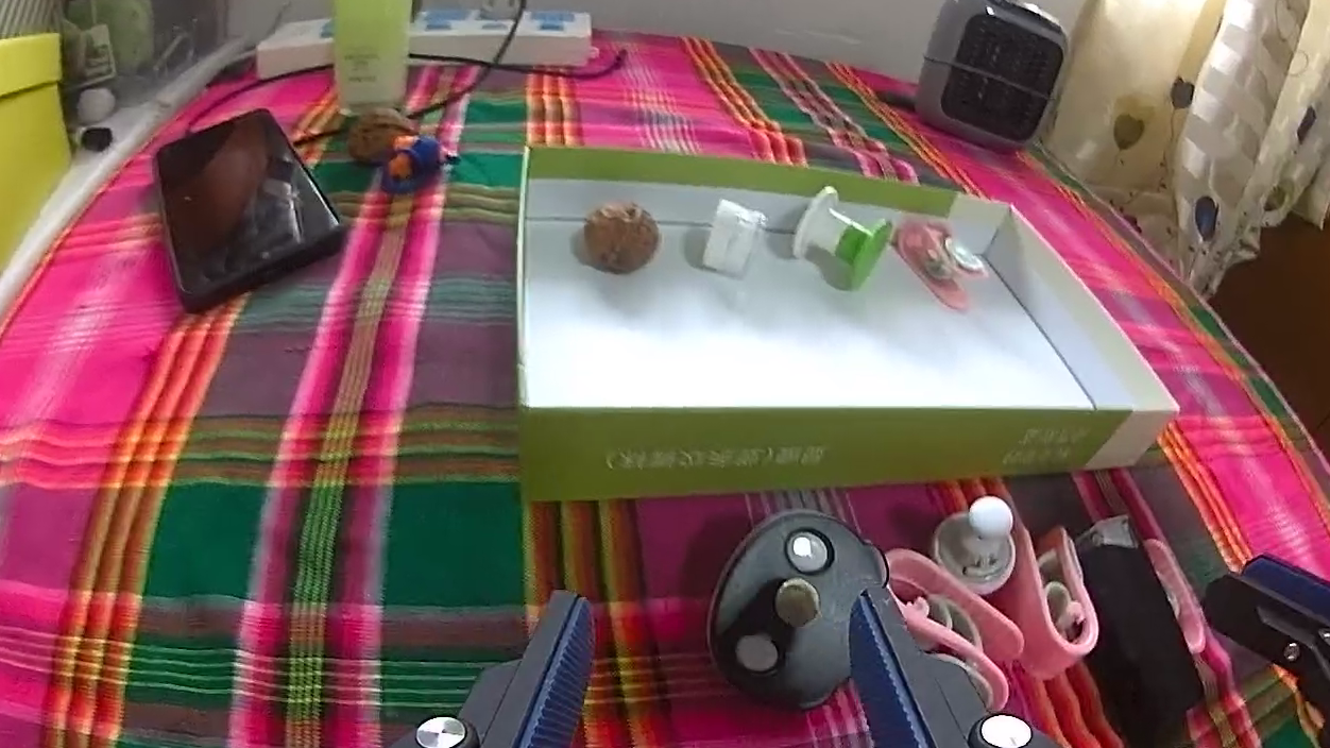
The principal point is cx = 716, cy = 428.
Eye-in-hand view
Q1. Tell me the coordinates of the phone in the camera's frame of reference, where the axes are x forward, y left, z up, in cm.
A1. [21.5, 20.7, 10.2]

Q2. Report x, y, z in cm for the walnut, relative to the camera, with axes x forward, y left, z up.
A2. [22.8, 3.6, 7.5]

Q3. Give me the signed offset of the black round gadget from the camera along each of the axes x forward, y left, z up, in cm.
A3. [13.9, -1.5, -4.0]

Q4. Where in 3D space is the power strip, relative to the camera? Use the camera axes x forward, y left, z up and give the answer in cm.
A4. [36.4, 17.7, 27.7]

Q5. Using the camera axes x forward, y left, z up, what are the x, y, z coordinates of the green-and-white spool in cm?
A5. [25.6, -5.2, 8.2]

Q6. Suppose the camera sits at the origin with axes x forward, y left, z up. Where, in cm, is the pink clip?
A6. [28.3, -10.1, 8.2]

